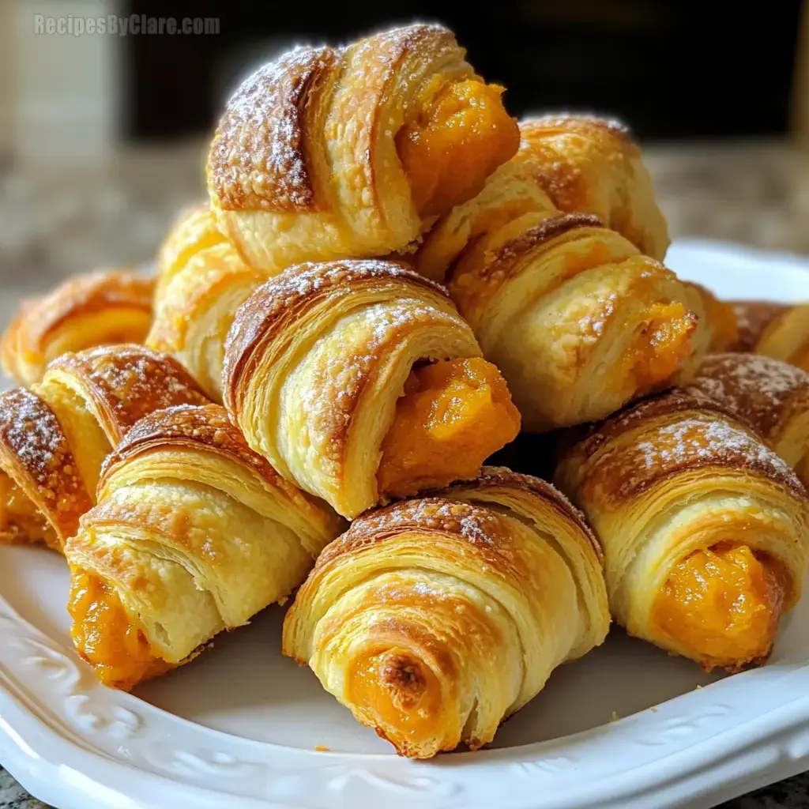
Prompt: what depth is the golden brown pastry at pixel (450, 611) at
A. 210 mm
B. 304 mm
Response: B.

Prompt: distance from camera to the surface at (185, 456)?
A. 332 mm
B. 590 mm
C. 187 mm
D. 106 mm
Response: A.

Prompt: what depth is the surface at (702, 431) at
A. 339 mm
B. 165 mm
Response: A.

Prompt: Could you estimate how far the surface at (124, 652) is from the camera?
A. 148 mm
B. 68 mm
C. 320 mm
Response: C.

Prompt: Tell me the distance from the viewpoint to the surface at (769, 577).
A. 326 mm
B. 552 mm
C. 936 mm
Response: A.

